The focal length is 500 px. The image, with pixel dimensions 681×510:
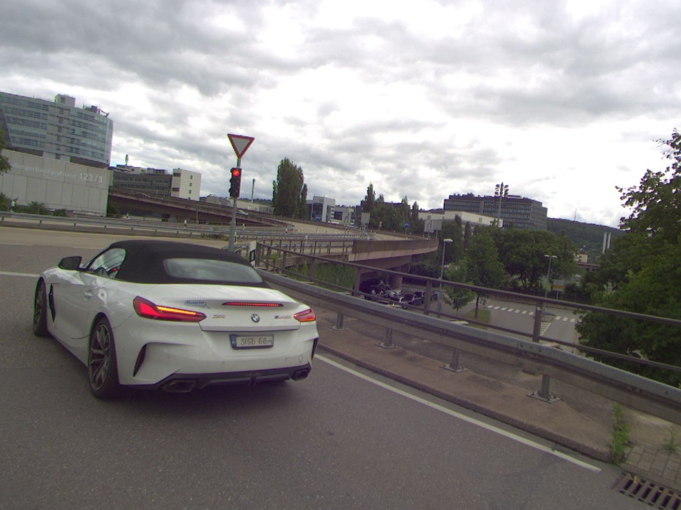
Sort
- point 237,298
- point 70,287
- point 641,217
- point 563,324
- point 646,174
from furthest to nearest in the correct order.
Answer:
point 563,324, point 641,217, point 646,174, point 70,287, point 237,298

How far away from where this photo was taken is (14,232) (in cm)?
2529

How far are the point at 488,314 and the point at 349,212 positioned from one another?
22.3 meters

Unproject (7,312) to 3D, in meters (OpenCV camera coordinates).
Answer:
(-4.59, 0.78, 7.50)

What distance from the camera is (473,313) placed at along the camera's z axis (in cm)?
5814

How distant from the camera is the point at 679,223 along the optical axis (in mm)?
15263

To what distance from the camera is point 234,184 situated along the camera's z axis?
52.4ft

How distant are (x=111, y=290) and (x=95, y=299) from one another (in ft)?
0.83

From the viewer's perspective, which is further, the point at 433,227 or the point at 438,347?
the point at 433,227

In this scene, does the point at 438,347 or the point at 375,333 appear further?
the point at 375,333

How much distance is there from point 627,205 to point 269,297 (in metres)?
15.5

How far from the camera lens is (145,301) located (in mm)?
4184

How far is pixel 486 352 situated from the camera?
564 centimetres

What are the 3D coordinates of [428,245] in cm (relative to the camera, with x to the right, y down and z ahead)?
(1117, -115, 6144)

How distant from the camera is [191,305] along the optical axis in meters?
4.07

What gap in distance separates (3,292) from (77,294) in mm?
4853

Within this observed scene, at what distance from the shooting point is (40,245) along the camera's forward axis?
65.0 ft

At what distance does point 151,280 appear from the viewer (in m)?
4.57

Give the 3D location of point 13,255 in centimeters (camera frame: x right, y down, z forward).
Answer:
(-914, 1, 1520)

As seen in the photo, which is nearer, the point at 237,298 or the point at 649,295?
the point at 237,298

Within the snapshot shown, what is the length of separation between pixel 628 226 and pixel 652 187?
5.08 feet

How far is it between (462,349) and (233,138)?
1239cm

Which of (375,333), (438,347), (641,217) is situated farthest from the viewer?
(641,217)
